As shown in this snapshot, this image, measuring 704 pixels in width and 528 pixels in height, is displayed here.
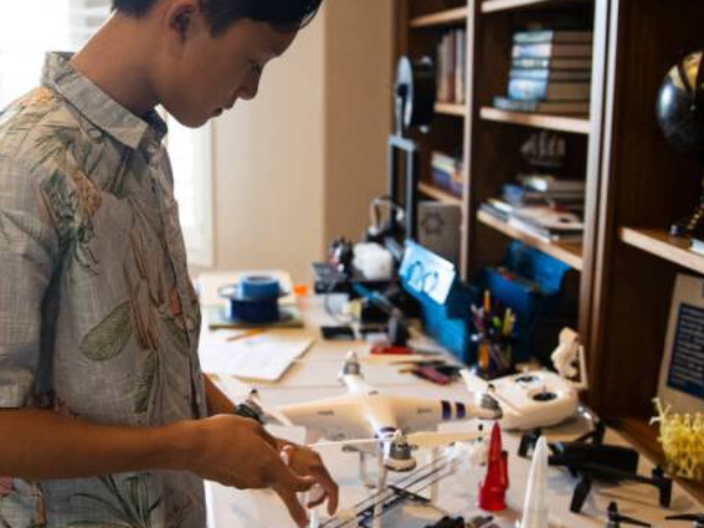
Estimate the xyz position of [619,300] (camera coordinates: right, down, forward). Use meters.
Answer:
(0.48, 0.07, 1.78)

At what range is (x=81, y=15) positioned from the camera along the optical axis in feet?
12.6

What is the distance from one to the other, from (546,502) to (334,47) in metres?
2.39

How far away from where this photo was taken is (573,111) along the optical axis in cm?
214

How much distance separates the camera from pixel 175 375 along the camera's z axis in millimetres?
1002

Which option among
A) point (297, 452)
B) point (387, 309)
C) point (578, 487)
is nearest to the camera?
point (297, 452)

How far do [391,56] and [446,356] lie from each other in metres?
1.56

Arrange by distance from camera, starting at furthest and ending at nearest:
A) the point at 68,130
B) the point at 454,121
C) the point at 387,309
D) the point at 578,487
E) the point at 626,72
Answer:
1. the point at 454,121
2. the point at 387,309
3. the point at 626,72
4. the point at 578,487
5. the point at 68,130

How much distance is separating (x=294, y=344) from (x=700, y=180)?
0.91m

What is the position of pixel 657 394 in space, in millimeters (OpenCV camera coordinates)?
(552, 240, 1805)

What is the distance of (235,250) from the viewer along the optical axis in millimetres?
3751

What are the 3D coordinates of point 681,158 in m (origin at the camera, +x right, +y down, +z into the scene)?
(0.56, -0.18, 1.71)

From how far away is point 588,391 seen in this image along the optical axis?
1789mm

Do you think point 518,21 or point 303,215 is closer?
point 518,21

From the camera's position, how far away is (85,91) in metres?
0.92

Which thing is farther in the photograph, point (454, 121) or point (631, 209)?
point (454, 121)

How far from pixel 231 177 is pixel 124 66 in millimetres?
2782

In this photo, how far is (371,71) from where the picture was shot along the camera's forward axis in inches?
134

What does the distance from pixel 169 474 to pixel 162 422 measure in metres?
0.06

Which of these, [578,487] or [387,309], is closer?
[578,487]

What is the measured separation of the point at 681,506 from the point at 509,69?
1353mm

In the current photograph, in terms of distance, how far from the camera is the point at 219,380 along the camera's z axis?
1.86 m

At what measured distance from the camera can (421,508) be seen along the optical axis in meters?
1.36
